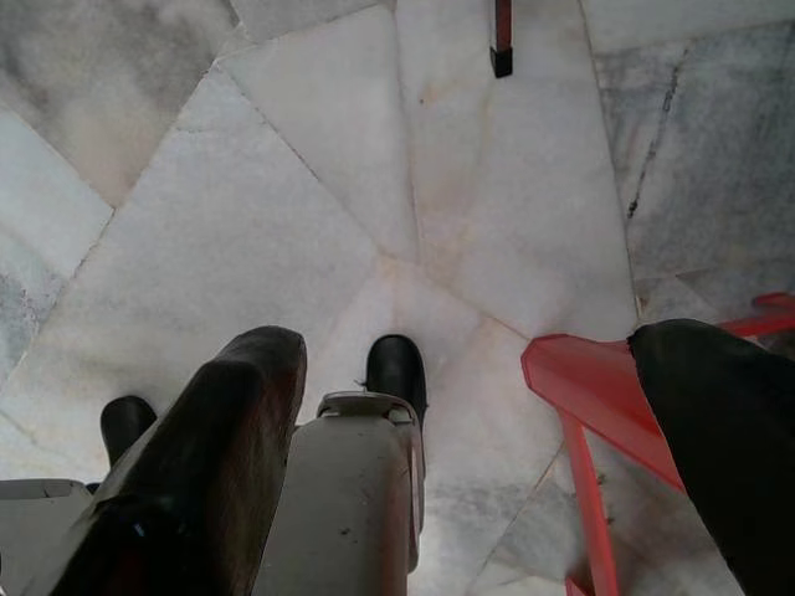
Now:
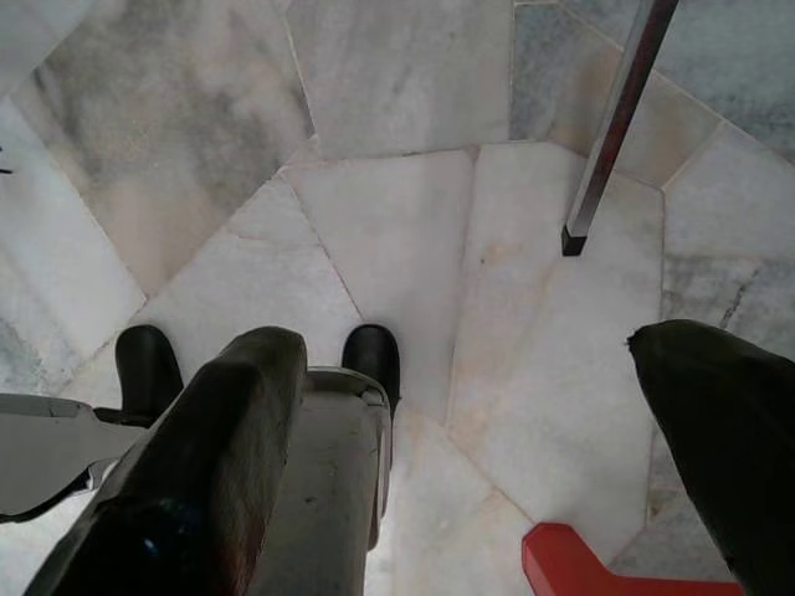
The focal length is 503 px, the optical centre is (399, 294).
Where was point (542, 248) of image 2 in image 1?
[475, 76]
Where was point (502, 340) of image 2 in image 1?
[457, 170]
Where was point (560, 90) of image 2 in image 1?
out of view
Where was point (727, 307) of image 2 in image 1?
[665, 90]
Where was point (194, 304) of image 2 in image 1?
[159, 204]
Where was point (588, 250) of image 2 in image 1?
[519, 67]
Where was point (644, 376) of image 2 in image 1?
on the gripper
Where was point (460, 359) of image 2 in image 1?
[421, 197]
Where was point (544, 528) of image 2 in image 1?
[541, 342]
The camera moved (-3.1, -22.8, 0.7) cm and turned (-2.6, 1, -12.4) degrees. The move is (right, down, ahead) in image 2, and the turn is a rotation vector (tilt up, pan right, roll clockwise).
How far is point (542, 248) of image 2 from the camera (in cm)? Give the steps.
Match in image 1: (475, 76)
Lens distortion: small
Corrected for the turn = (475, 76) rotated by (2.6, -1, 12.4) degrees = (516, 70)
Shift in y = 70 - 248 = -178 px
Pixels from centre = 70 - 294 = -224 px
Depth = (focal length · move down - pixels from centre · move ahead) / shift = (503 · (-22.8) - (-224) · 0.7) / (-178) = (-11468.4 - (-156.8)) / (-178) = -11311.6 / (-178) = 63.5 cm
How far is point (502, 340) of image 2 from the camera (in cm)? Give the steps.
Match in image 1: (457, 170)
Lens distortion: small
Corrected for the turn = (457, 170) rotated by (2.6, -1, 12.4) degrees = (477, 161)
Shift in y = 161 - 340 = -179 px
Pixels from centre = 161 - 294 = -133 px
Depth = (focal length · move down - pixels from centre · move ahead) / shift = (503 · (-22.8) - (-133) · 0.7) / (-179) = (-11468.4 - (-93.1)) / (-179) = -11375.3 / (-179) = 63.5 cm
